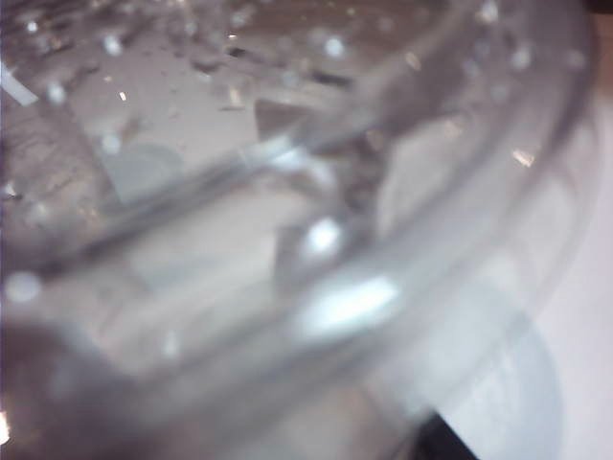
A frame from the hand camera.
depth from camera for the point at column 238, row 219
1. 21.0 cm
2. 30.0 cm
1
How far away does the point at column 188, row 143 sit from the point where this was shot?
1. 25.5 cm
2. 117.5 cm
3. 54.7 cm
1
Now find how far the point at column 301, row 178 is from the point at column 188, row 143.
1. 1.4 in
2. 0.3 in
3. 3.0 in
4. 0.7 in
3
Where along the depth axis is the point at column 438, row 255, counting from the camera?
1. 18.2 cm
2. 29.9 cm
1
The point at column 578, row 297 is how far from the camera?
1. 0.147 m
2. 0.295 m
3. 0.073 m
1
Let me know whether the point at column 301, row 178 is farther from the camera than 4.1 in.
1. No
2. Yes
2
